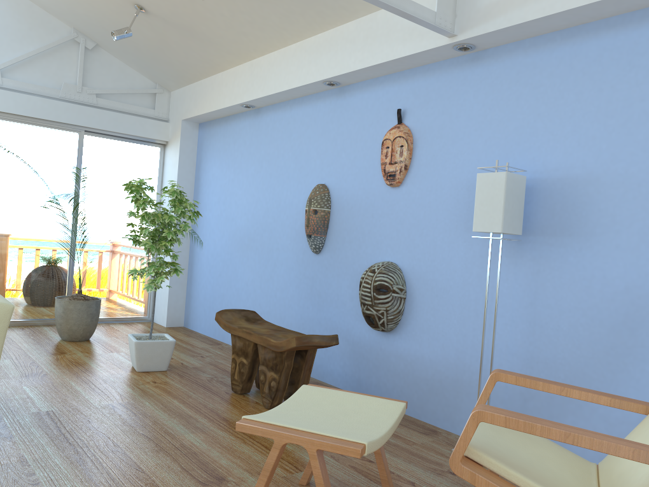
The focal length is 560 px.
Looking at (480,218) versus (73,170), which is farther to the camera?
(73,170)

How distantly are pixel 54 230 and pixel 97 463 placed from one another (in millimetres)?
3726

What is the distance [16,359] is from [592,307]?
3.87 m

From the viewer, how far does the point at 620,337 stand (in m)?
2.55

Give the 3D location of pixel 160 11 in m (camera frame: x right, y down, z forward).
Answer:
(-1.36, -1.92, 4.67)

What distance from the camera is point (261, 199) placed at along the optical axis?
5005 millimetres

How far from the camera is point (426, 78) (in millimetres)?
3554

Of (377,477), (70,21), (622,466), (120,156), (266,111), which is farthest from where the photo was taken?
(120,156)

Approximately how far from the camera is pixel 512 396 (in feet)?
9.69

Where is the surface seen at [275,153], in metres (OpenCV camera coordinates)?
(-0.43, -0.78, 4.88)

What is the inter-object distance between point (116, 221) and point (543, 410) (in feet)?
15.5

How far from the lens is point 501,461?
1655 millimetres

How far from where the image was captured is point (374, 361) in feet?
12.4

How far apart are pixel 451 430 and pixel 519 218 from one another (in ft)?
4.23

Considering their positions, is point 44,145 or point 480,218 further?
point 44,145

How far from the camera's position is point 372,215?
387 cm

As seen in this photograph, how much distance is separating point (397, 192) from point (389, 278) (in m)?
0.57

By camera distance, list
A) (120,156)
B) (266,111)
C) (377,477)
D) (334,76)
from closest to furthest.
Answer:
(377,477), (334,76), (266,111), (120,156)

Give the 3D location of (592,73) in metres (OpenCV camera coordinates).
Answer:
(1.29, -0.82, 2.72)

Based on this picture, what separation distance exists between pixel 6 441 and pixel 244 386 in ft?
4.64

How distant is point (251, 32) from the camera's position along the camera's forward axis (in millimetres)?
4453

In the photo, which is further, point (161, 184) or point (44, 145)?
point (161, 184)

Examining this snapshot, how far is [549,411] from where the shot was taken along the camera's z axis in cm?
279
